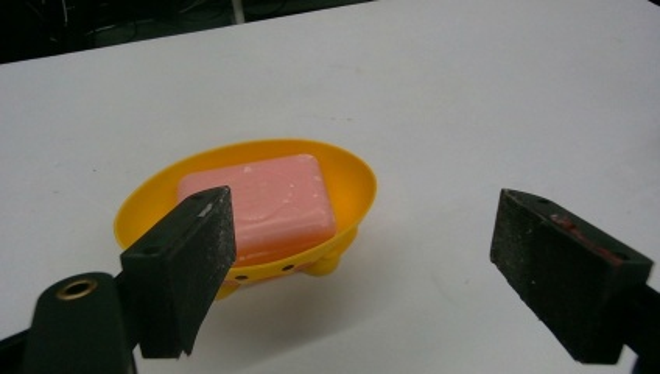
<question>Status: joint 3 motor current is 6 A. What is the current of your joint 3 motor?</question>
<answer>My joint 3 motor current is 6 A.</answer>
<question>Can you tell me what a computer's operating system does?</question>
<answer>It manages the computer's hardware and lets other programs run on it.</answer>
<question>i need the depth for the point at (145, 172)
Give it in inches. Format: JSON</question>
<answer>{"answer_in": 9.6}</answer>
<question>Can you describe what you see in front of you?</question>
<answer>I see my open gripper over a white table, with a pink block that looks like a bar of soap sitting in a yellow oval dish.</answer>
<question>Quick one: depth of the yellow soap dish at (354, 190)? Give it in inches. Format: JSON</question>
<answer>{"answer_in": 7.4}</answer>
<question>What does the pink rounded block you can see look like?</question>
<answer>A bar of soap</answer>
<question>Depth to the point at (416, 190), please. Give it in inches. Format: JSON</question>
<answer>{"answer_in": 9.5}</answer>
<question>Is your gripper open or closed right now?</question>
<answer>It's open</answer>
